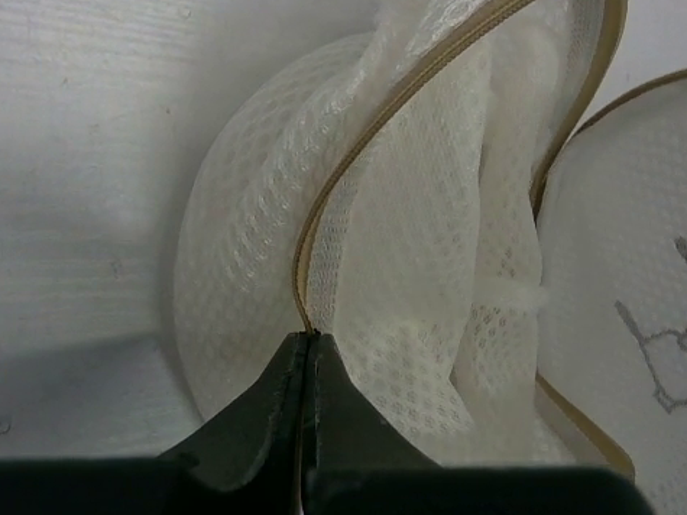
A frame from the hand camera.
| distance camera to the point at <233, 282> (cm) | 15 |
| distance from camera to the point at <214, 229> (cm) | 15 |
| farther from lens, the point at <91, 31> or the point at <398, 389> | point at <398, 389> |
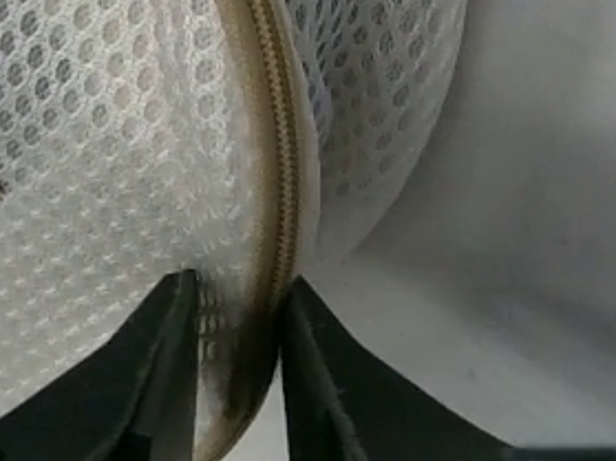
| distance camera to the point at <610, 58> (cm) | 15 |
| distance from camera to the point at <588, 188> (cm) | 16 |
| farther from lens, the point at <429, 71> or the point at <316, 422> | point at <429, 71> |
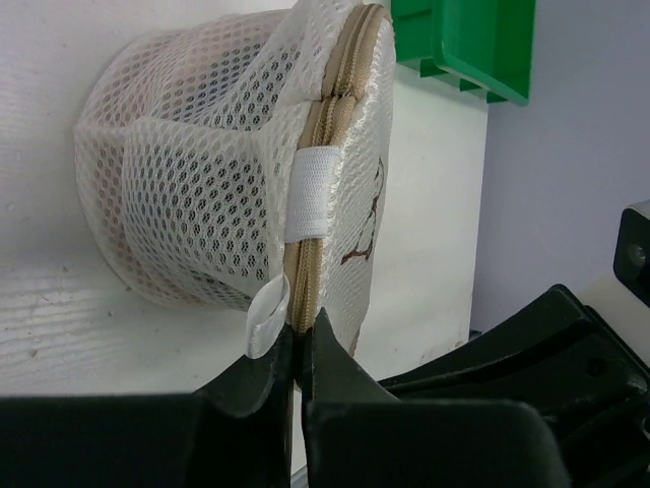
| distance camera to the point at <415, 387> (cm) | 17 |
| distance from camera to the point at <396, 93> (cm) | 42 |
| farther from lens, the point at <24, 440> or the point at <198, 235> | point at <198, 235> |
